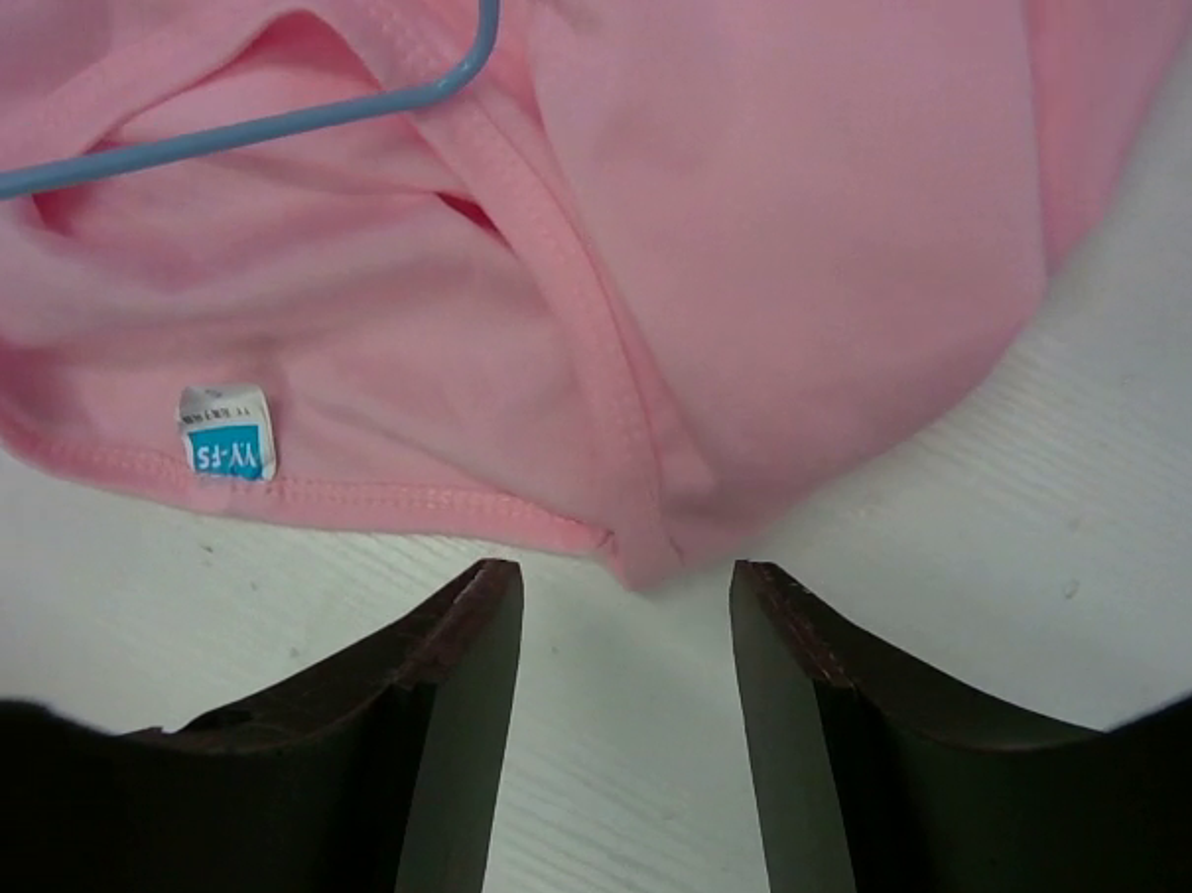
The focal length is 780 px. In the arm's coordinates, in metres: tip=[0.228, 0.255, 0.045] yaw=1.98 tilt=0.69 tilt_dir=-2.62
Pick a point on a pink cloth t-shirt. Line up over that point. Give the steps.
Pink cloth t-shirt: pixel (601, 304)
Going straight down, the gripper lands at: (634, 545)
Offset right in the image ≈ -0.006 m
Offset up in the image ≈ 0.053 m
Image right, in the arm's axes = (cos(yaw), sin(yaw)) = (cos(1.98), sin(1.98)) = (-0.398, 0.917)
Image up, in the arm's axes = (-sin(yaw), cos(yaw)) = (-0.917, -0.398)
Move = offset right · image right + offset up · image up = -0.006 · (-0.398, 0.917) + 0.053 · (-0.917, -0.398) = (-0.046, -0.027) m
New position = tip + move = (0.228, 0.255) + (-0.046, -0.027) = (0.182, 0.228) m
Length of the move = √((-0.046)² + (-0.027)²) = 0.053 m
Lined up already (within 0.02 m)? 0.053 ≥ 0.02, so no
